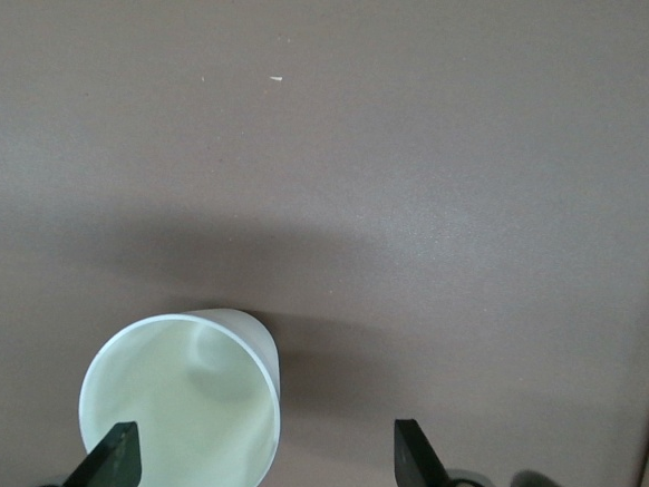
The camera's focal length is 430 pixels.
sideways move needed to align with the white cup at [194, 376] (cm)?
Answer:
4.3 cm to the left.
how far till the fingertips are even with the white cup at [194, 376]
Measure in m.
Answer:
Still 0.071 m.
